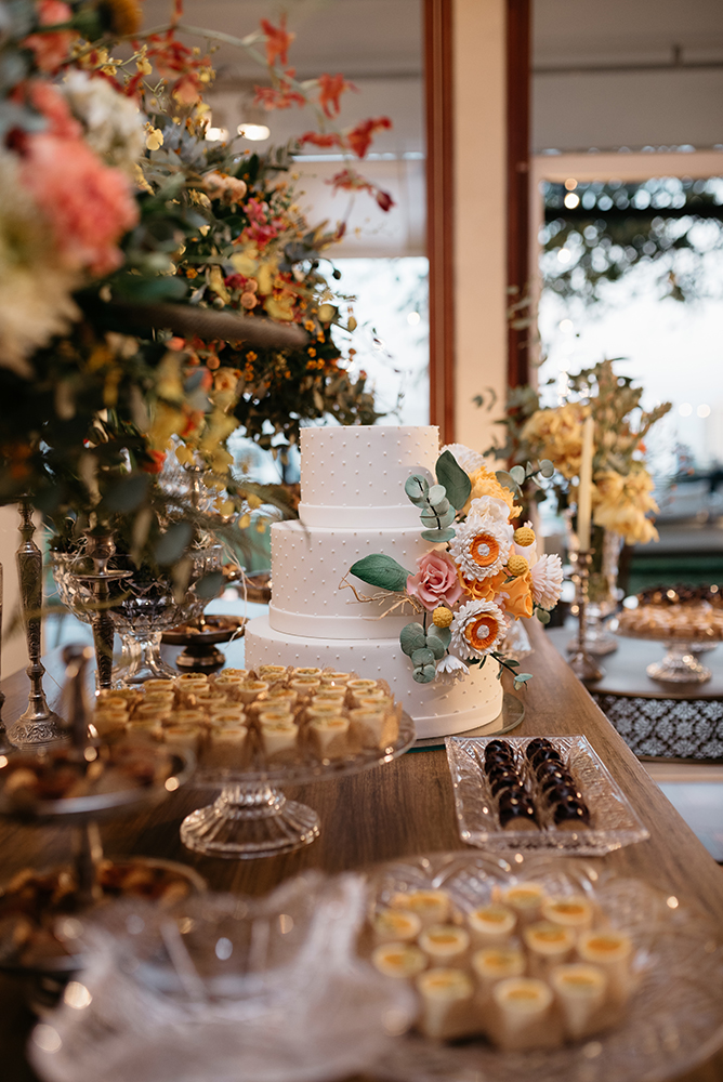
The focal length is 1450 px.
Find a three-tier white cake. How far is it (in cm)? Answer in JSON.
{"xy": [326, 557], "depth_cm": 165.7}
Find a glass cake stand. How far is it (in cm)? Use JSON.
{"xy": [267, 807], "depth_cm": 137.9}
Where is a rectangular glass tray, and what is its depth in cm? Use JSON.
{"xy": [547, 838], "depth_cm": 129.2}
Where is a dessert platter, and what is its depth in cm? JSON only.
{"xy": [260, 744], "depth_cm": 129.9}
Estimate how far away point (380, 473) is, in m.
1.69
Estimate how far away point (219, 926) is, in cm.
107.1
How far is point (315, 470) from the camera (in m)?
1.74
